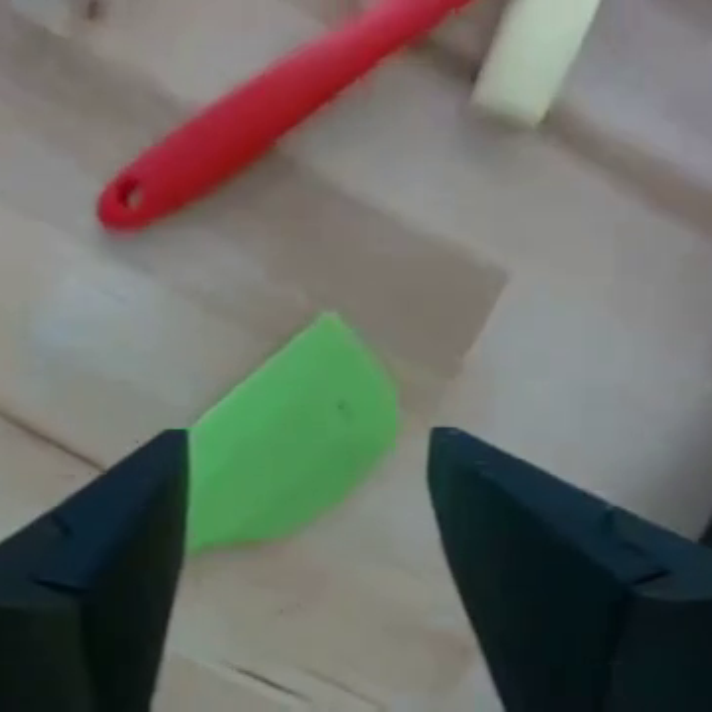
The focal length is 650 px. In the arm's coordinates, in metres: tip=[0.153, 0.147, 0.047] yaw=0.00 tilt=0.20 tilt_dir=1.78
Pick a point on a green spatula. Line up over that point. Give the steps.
Green spatula: pixel (291, 434)
Spot straight below the gripper: (312, 384)
Offset right in the picture ≈ -0.005 m
Offset up in the picture ≈ -0.013 m
Picture right, in the arm's axes = (cos(yaw), sin(yaw)) = (cos(0.00), sin(0.00)) = (1.000, 0.000)
Picture up, in the arm's axes = (-sin(yaw), cos(yaw)) = (0.000, 1.000)
Move = offset right × picture right + offset up × picture up = -0.005 × (1.000, 0.000) + (-0.013) × (0.000, 1.000) = (-0.005, -0.013) m
New position = tip + move = (0.153, 0.147) + (-0.005, -0.013) = (0.148, 0.134) m
Distance to move = √((-0.005)² + (-0.013)²) = 0.014 m
Lined up already (within 0.02 m)? 0.014 < 0.02, so yes
